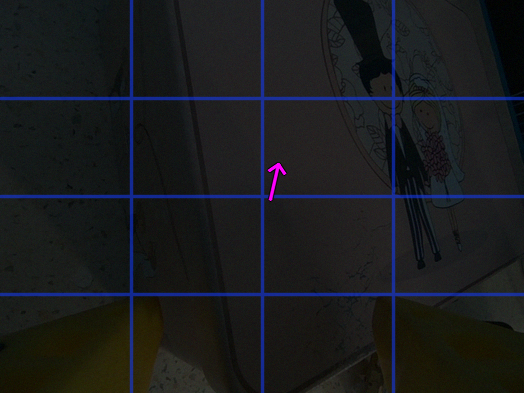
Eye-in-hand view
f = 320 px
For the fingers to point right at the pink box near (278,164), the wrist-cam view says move up.
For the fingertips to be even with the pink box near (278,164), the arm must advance 2.7 cm.
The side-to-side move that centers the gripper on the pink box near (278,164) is 0.4 cm to the right.
